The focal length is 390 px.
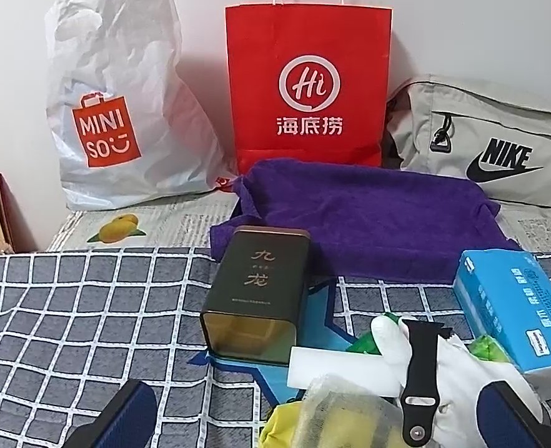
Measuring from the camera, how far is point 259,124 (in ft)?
1.847

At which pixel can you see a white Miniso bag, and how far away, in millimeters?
(117, 103), 441 millimeters

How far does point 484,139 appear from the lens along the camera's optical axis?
524 millimetres

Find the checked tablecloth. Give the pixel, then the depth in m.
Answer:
(87, 314), 0.372 m

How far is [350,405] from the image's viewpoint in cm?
23.5

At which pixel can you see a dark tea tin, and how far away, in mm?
(258, 299), 302 mm

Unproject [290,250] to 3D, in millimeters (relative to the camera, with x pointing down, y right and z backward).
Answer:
(25, 14, -354)

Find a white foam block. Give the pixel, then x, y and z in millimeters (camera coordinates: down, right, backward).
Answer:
[337,372], at (101, 42, -247)

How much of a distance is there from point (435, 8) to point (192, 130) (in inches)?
18.40

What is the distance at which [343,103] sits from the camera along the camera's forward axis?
0.535 meters

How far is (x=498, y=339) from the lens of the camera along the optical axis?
27.7cm

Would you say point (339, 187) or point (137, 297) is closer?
point (137, 297)

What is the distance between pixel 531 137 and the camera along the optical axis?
20.47 inches

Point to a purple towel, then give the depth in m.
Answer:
(361, 214), 0.507 m

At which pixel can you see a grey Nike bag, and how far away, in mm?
[486,140], 524 mm

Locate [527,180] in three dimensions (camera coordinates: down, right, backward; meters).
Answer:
(-0.083, 0.406, -0.529)

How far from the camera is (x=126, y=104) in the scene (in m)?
0.444

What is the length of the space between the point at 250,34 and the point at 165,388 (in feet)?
1.467

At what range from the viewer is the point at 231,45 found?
499 millimetres

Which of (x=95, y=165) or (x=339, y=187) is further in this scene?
(x=339, y=187)

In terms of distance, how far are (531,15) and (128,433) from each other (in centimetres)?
84.5

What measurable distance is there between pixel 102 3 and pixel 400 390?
0.497 m

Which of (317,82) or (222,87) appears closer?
(317,82)
